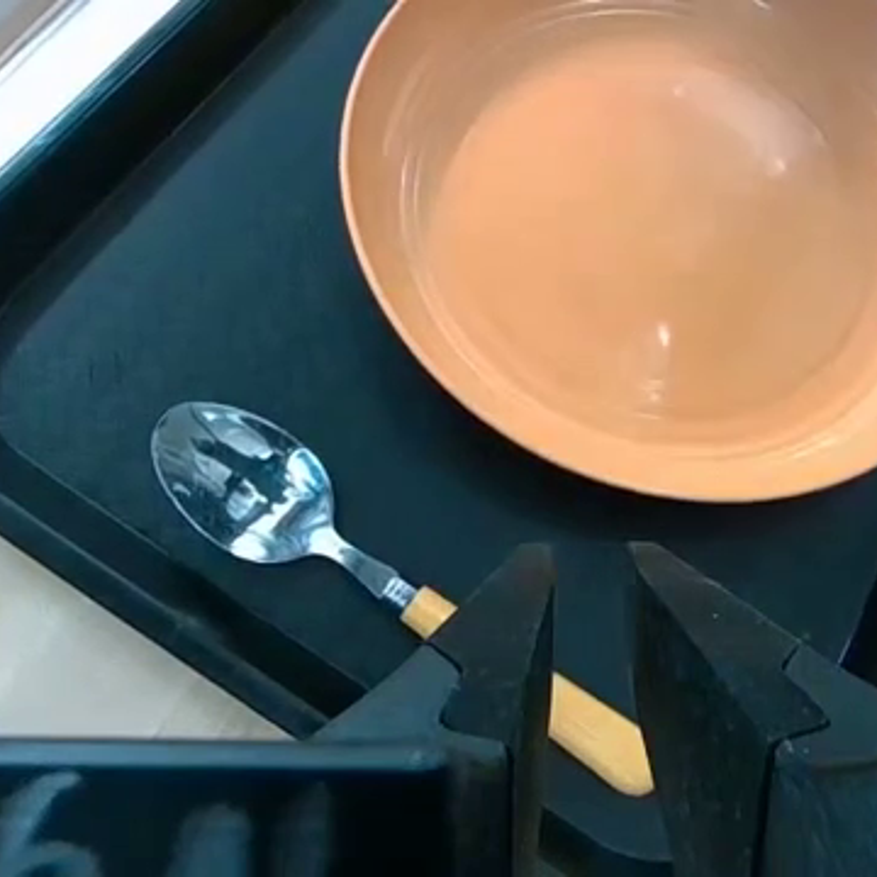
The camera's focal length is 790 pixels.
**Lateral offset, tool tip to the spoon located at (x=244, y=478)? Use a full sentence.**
The lateral move that lines the hand up with the spoon located at (x=244, y=478) is 3.9 inches left.

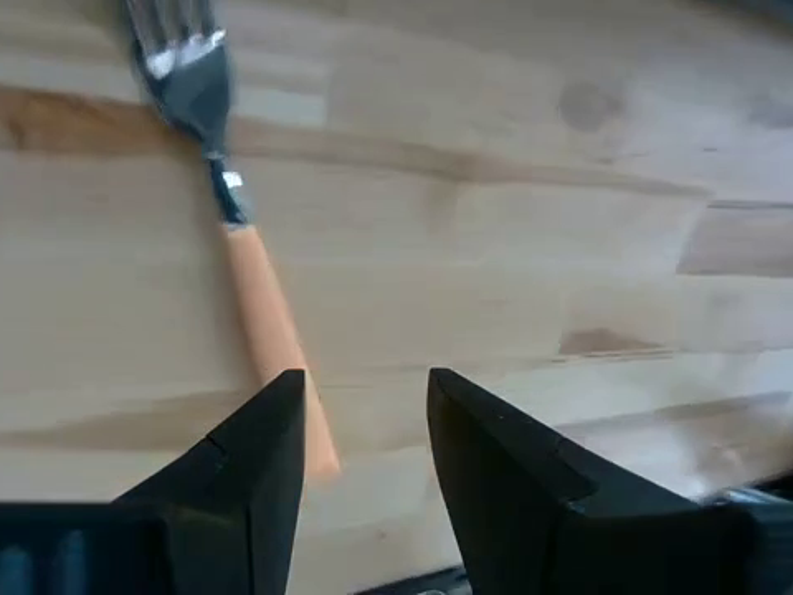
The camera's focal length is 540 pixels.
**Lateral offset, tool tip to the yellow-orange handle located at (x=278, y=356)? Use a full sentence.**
The lateral move that lines the hand up with the yellow-orange handle located at (x=278, y=356) is 1.1 inches left.

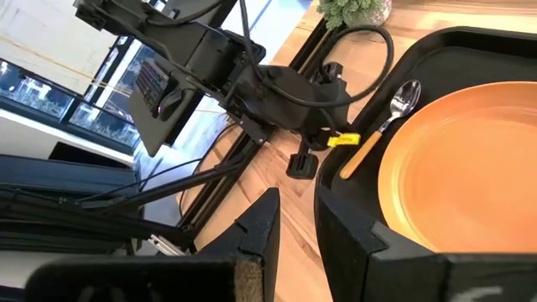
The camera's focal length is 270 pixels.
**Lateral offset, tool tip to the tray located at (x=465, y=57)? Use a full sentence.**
The lateral move that lines the hand up with the tray located at (x=465, y=57) is 11.1 inches right.

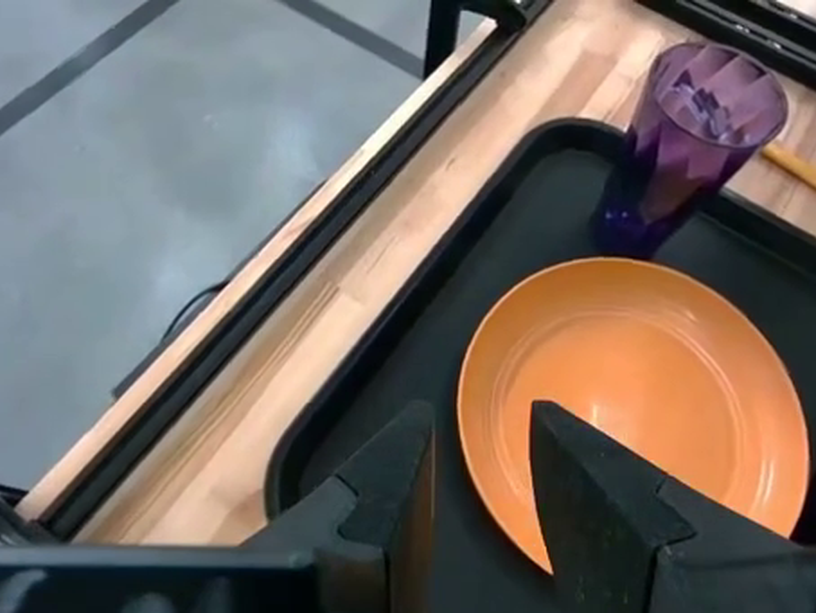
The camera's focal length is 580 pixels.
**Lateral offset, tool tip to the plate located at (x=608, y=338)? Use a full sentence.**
The lateral move that lines the hand up with the plate located at (x=608, y=338) is 5.0 inches right.

